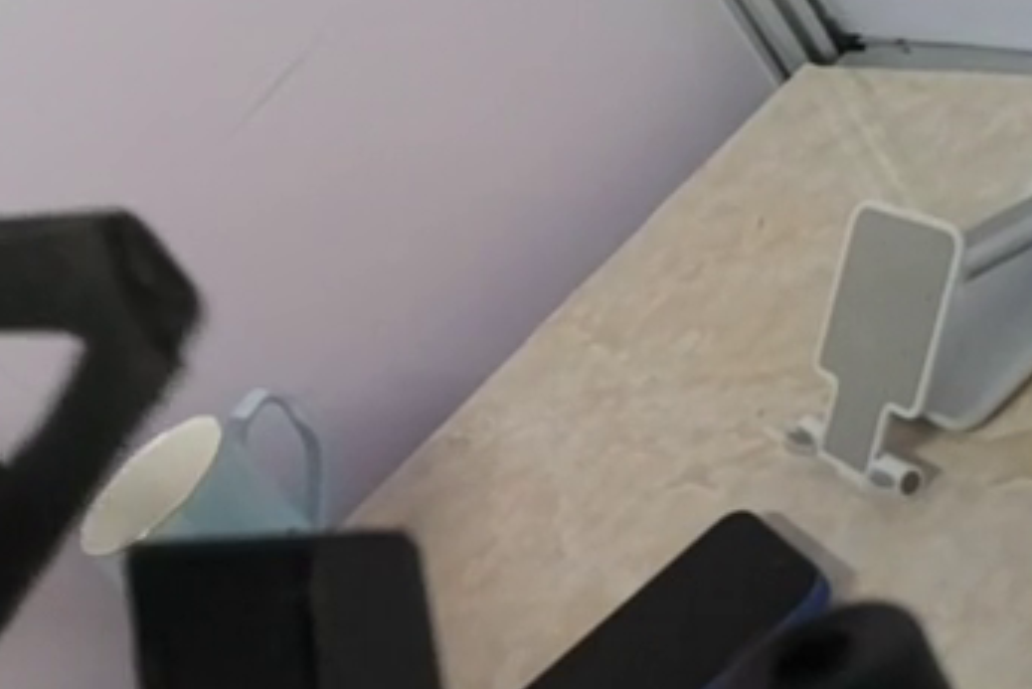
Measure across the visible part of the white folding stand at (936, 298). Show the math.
Real size ~ 8.5 cm
Edge pixels: (855, 216), (1022, 386)
Size in pixels = sqrt((1022 - 855)**2 + (386 - 216)**2) = 238 px
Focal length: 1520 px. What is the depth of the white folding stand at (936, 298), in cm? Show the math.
Depth = focal length * real size / size in pixels = 1520 * 8.5 / 238 = 54.3 cm
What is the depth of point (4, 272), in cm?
16.9
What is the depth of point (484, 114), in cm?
78.5
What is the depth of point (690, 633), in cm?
52.3
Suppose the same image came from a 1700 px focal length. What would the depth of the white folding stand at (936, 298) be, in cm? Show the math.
Depth = focal length * real size / size in pixels = 1700 * 8.5 / 238 = 60.7 cm
